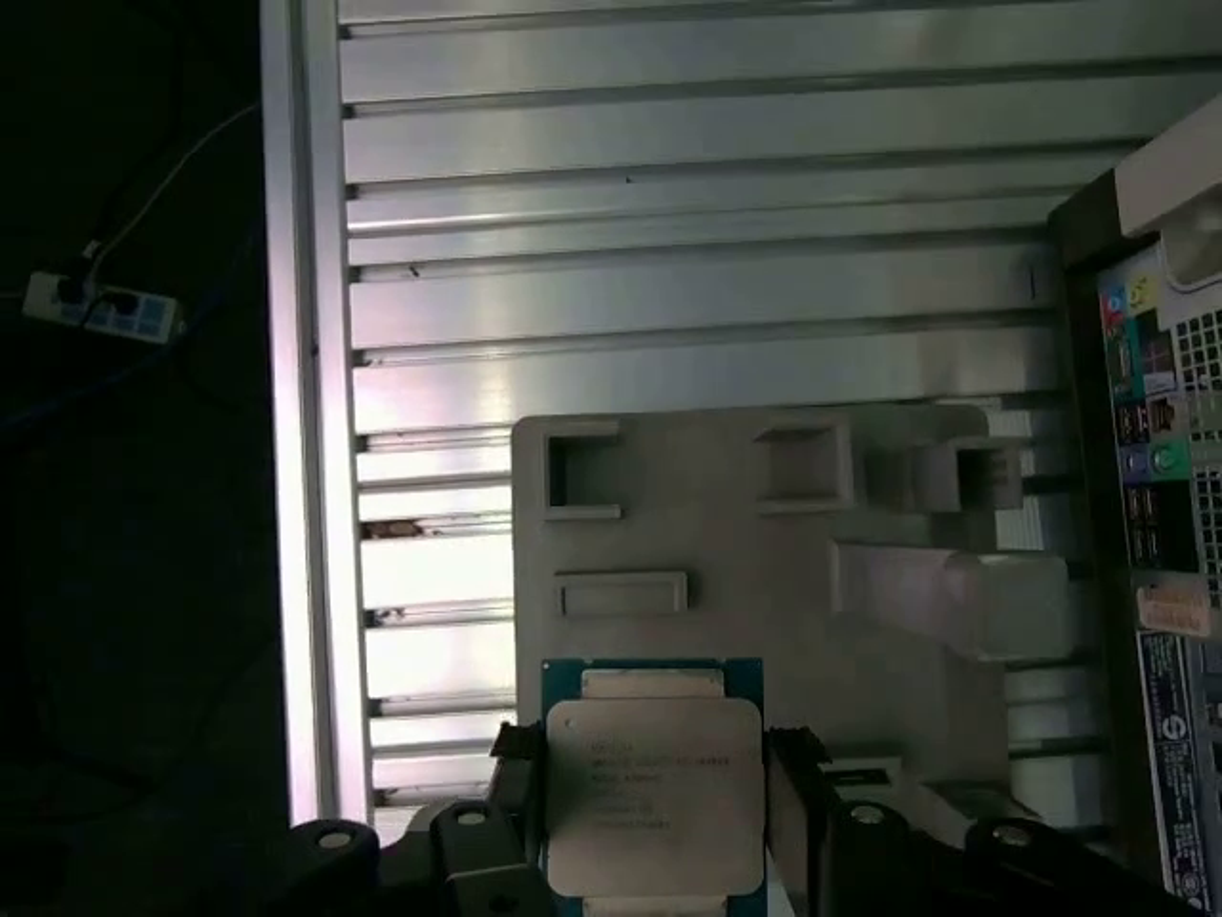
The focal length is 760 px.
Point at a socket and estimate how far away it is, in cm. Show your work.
Position in the image: (155, 319)
Opposite edges: (27, 294), (180, 324)
Apparent size = sqrt((180 - 27)^2 + (324 - 294)^2) = 156 px
Real size: about 24.6 cm
Depth = focal length * real size / apparent size = 760 * 24.6 / 156 = 119.8 cm
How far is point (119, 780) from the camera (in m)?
1.131
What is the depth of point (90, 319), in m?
1.149
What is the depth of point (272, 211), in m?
0.351
